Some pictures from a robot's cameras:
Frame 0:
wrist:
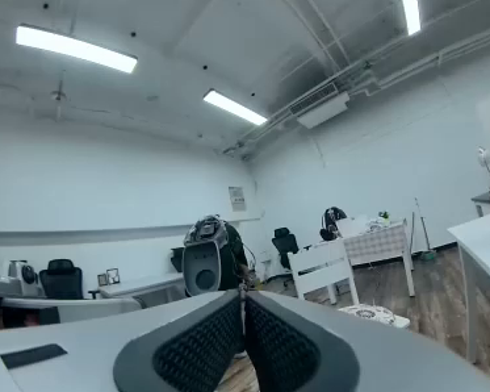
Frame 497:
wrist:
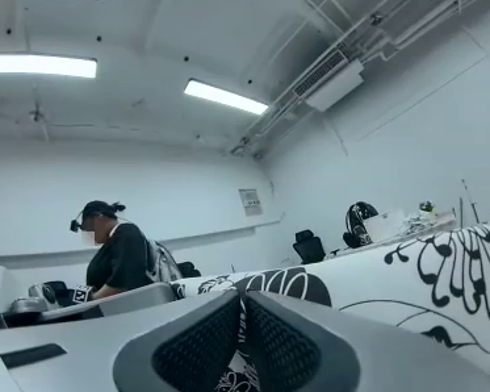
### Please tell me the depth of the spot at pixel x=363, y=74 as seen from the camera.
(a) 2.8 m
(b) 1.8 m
(a) 2.8 m

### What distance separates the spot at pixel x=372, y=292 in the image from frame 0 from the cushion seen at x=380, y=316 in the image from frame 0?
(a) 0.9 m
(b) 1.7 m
(b) 1.7 m

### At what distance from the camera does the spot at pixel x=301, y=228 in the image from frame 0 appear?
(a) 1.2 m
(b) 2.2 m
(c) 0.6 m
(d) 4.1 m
(d) 4.1 m

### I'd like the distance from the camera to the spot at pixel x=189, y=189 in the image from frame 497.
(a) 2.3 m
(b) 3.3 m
(b) 3.3 m

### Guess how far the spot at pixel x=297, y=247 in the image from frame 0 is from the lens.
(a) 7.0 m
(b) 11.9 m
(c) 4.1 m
(c) 4.1 m

